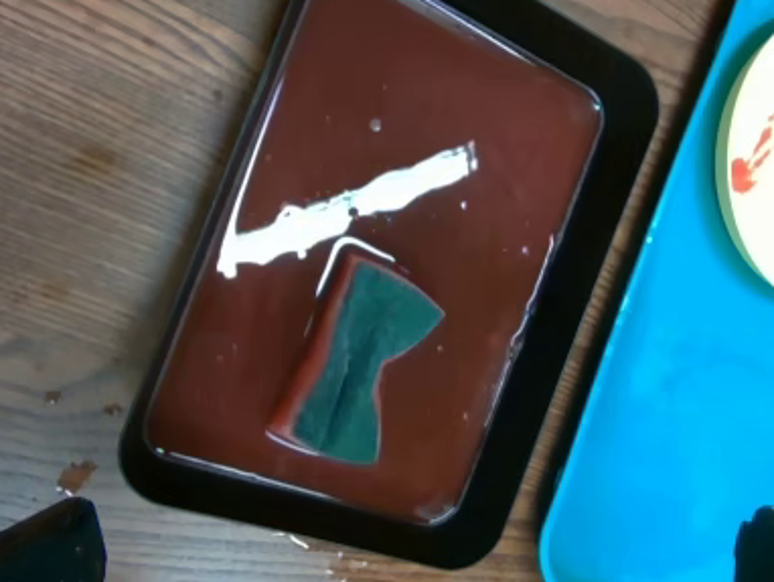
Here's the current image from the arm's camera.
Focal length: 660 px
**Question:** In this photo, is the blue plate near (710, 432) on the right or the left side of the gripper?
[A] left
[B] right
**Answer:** B

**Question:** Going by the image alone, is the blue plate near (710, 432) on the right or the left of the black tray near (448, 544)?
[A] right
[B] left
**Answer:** A

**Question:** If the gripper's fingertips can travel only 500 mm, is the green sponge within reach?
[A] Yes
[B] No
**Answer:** A

